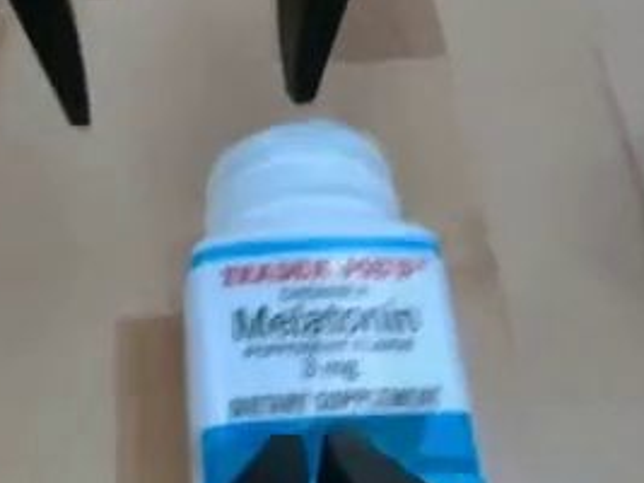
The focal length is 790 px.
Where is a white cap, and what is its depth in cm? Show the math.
Location: (309, 170)
Edges: (211, 183), (388, 166)
Apparent size = √((388 − 211)² + (183 − 166)²) = 178 px
Physical size ≈ 3.6 cm
Distance = focal length × physical size ÷ apparent size = 790 × 3.6 ÷ 178 = 16.0 cm
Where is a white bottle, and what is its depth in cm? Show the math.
Location: (319, 327)
Edges: (185, 331), (453, 317)
Apparent size = √((453 − 185)² + (331 − 317)²) = 268 px
Physical size ≈ 4.8 cm
Distance = focal length × physical size ÷ apparent size = 790 × 4.8 ÷ 268 = 14.1 cm
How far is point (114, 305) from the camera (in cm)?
17.9
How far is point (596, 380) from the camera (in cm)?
17.6
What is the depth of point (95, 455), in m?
0.16
